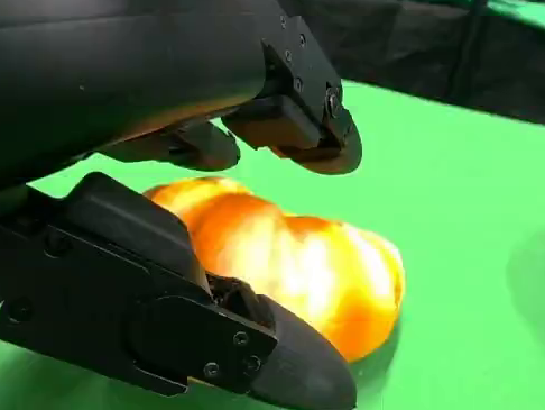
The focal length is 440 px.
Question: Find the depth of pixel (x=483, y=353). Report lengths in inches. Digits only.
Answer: 7

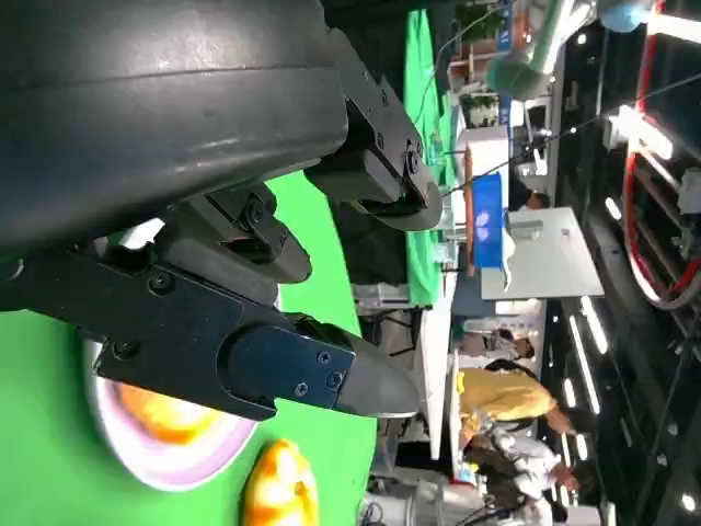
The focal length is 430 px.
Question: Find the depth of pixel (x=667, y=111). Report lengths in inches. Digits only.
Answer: 182

